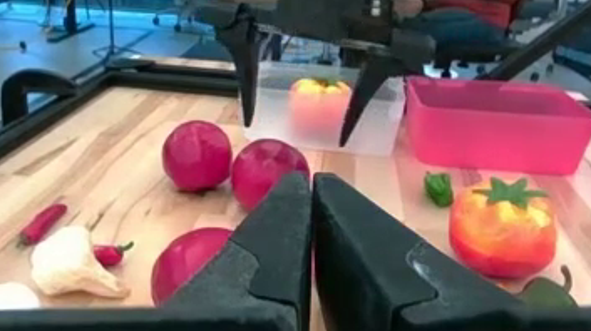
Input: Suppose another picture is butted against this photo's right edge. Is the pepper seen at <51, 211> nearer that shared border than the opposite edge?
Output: No.
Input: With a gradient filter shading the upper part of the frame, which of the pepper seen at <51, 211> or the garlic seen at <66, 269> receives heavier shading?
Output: The pepper.
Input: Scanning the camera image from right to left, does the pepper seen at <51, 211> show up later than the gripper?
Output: Yes.
